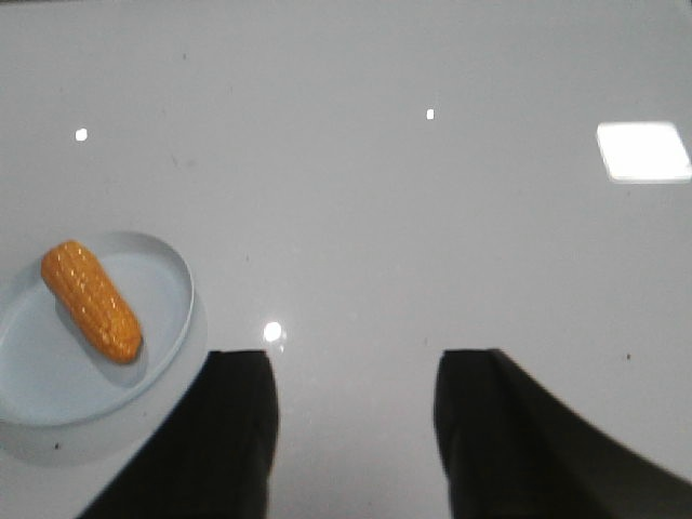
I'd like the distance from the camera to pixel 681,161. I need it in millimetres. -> Pixel 681,161 sits about 526 mm away.
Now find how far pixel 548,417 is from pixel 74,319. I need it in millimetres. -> About 429 mm.
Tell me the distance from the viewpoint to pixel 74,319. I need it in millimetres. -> 435 mm from the camera.
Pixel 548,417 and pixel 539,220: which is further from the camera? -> Pixel 539,220 is farther.
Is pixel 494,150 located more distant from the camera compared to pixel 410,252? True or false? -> True
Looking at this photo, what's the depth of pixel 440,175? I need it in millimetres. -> That's 543 mm.
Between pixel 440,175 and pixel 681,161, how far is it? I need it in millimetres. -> That's roughly 233 mm.
